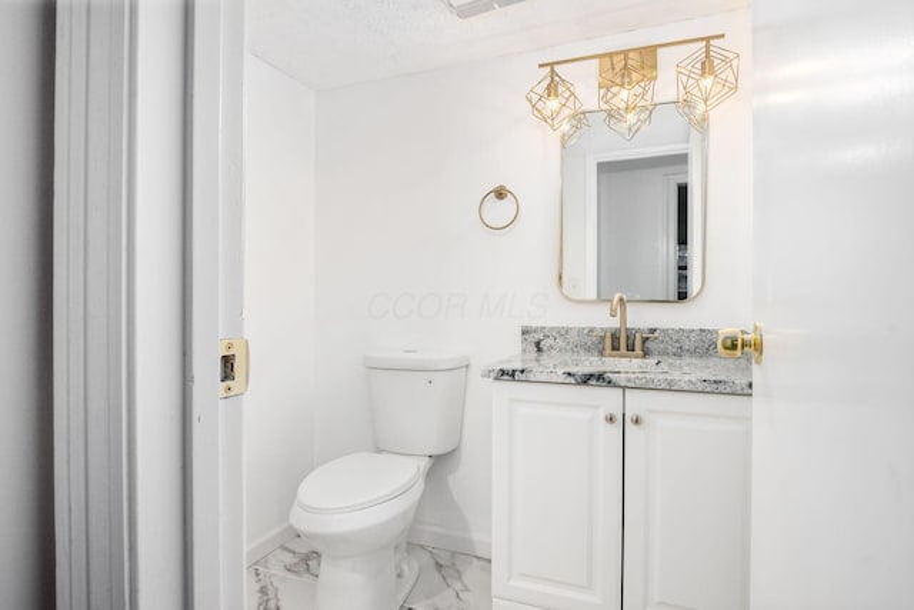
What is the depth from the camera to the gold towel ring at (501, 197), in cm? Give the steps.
Edges: (499, 184), (499, 231)
Physical size across the view ≈ 20.0 cm
Apparent size = 231 - 184 = 47 px
Focal length ≈ 490 px
Depth = focal length * physical size / apparent size = 490 * 20.0 / 47 = 208.5 cm
